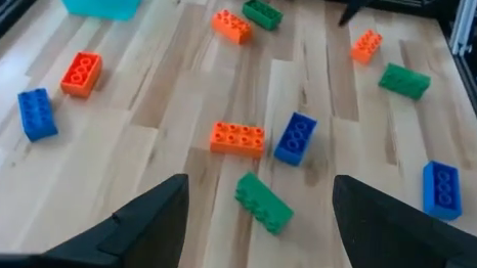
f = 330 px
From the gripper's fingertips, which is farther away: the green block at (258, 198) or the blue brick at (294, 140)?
the blue brick

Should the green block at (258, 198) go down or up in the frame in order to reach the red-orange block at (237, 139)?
up

